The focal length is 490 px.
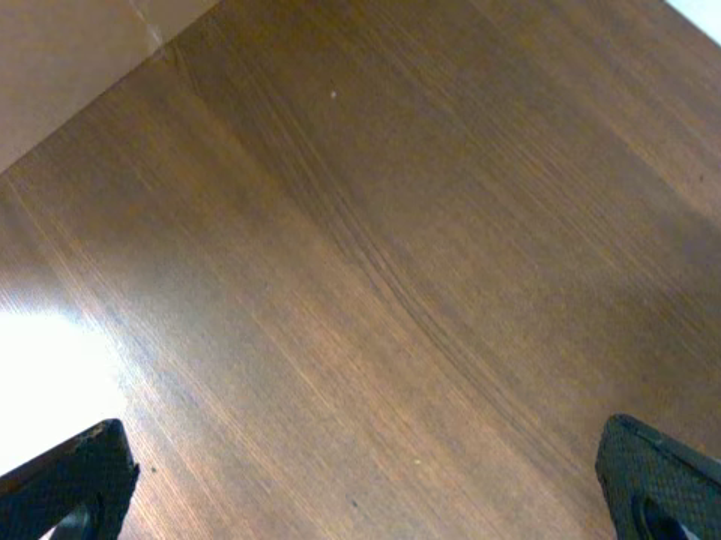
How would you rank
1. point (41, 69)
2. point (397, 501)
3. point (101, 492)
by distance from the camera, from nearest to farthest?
point (101, 492), point (397, 501), point (41, 69)

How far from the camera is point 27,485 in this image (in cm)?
6.9

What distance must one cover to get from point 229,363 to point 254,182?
0.176 m

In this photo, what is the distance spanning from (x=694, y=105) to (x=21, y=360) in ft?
2.276

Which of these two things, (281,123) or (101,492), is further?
(281,123)

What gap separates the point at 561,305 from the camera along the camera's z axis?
0.439 metres

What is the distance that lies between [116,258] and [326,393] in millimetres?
242

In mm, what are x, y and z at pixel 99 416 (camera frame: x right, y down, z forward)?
(-237, 133, 446)

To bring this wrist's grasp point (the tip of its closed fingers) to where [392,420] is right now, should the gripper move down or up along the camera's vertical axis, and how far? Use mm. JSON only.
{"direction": "down", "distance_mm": 99}

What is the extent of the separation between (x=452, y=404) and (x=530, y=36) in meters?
0.377

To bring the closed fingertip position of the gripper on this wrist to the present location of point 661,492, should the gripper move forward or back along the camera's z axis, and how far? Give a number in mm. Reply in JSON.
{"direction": "back", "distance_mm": 20}

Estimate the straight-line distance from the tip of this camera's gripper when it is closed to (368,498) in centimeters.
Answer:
36.1

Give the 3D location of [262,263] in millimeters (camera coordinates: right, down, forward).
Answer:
(-93, -6, 465)

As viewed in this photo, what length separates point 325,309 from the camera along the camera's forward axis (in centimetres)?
45.2

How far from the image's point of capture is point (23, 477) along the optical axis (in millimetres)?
70

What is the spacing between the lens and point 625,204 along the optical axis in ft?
1.489

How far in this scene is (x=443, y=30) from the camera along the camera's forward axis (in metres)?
0.503

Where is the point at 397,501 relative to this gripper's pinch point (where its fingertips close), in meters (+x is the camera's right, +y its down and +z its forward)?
(0.030, 0.165, 0.320)

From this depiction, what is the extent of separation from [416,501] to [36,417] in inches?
13.88

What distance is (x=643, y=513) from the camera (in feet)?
0.270

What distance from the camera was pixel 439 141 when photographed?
18.82 inches

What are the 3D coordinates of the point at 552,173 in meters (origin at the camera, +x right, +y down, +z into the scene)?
(0.185, -0.093, 0.464)

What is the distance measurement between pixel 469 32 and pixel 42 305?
503 mm

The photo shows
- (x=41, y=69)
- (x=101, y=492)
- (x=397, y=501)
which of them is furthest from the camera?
(x=41, y=69)

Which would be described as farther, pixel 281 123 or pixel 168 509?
pixel 281 123

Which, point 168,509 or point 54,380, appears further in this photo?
point 54,380

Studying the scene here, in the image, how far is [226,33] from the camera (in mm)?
518
